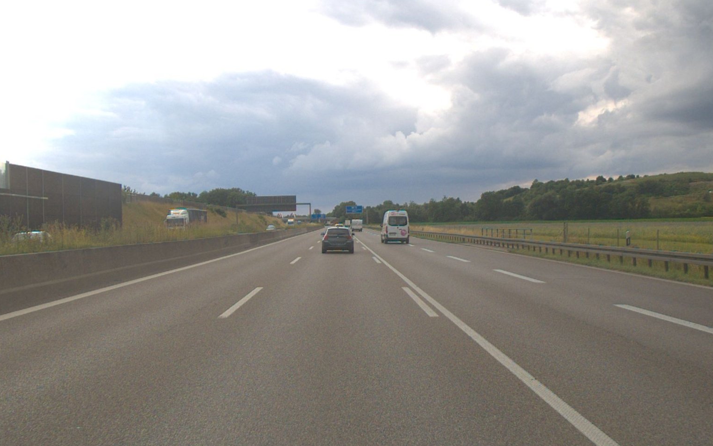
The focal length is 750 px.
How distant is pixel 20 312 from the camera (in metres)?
13.4

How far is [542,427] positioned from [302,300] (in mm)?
10123

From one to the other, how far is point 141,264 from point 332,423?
19.0m

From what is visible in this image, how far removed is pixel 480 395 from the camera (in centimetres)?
687

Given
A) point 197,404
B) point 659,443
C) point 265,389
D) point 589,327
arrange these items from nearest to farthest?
point 659,443
point 197,404
point 265,389
point 589,327

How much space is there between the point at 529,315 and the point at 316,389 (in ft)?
22.6

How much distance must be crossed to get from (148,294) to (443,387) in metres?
11.2

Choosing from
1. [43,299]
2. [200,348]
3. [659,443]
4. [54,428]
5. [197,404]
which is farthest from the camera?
[43,299]

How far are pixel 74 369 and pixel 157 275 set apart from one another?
618 inches

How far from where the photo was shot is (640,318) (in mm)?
12631

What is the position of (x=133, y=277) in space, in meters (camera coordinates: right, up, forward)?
(-6.67, -1.54, 22.47)

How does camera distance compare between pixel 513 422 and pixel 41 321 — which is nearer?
pixel 513 422

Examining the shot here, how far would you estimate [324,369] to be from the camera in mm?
8115

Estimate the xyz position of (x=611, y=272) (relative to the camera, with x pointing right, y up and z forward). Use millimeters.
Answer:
(8455, -1559, 24845)

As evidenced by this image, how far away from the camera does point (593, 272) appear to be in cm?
2491

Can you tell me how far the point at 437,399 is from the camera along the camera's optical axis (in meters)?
6.72

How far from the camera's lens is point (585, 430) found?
5641 mm

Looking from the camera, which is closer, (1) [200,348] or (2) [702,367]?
(2) [702,367]

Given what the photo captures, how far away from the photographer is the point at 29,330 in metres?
11.2

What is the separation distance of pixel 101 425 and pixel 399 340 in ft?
16.6

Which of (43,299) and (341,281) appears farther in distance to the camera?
(341,281)

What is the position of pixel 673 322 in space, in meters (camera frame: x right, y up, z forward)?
(5.09, -1.52, 12.05)

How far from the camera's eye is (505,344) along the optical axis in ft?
32.7
